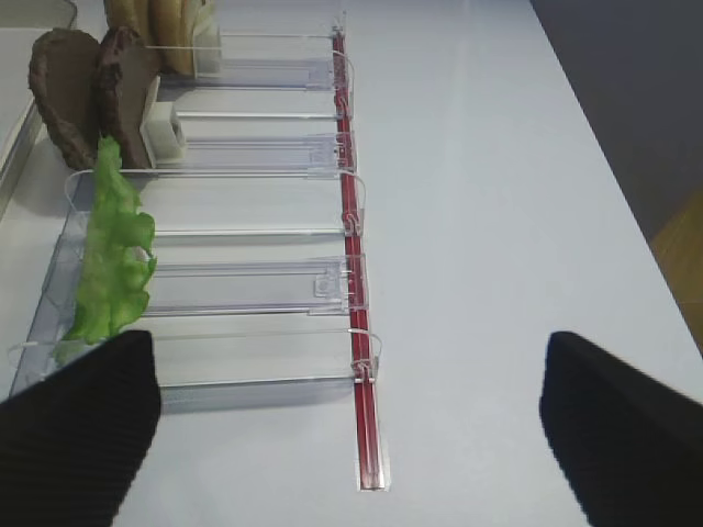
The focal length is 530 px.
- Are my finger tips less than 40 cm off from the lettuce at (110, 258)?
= Yes.
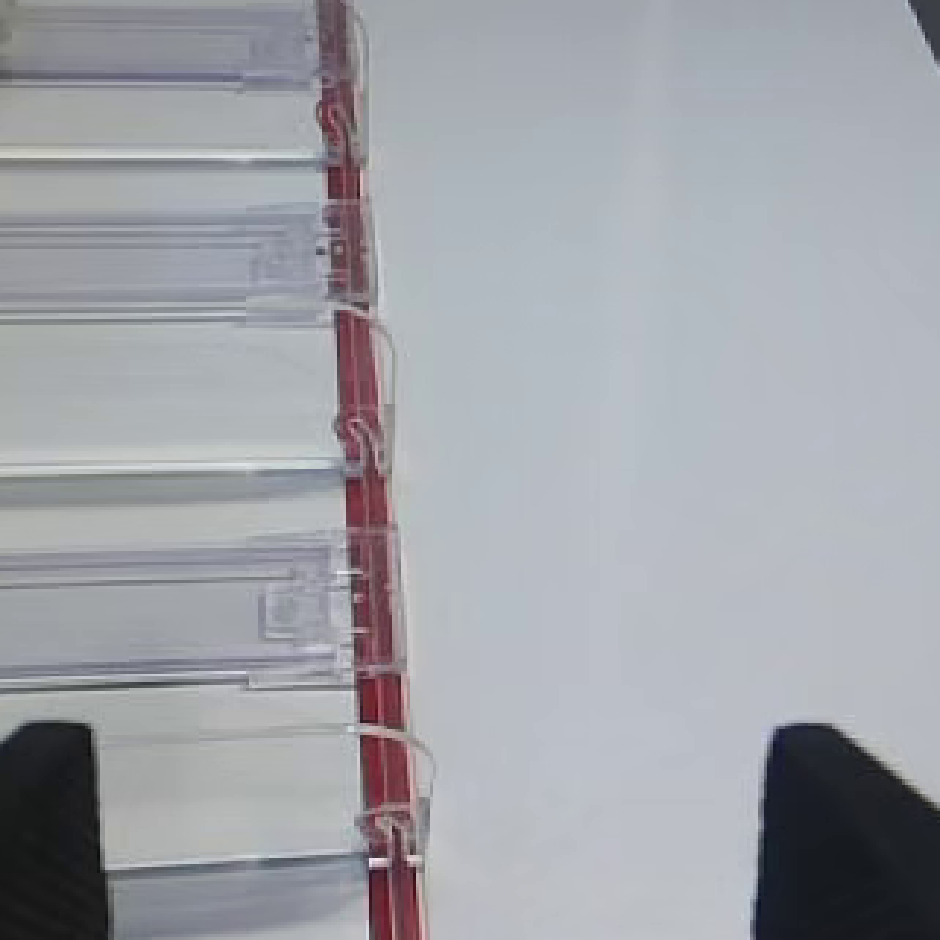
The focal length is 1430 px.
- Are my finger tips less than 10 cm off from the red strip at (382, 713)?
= No.
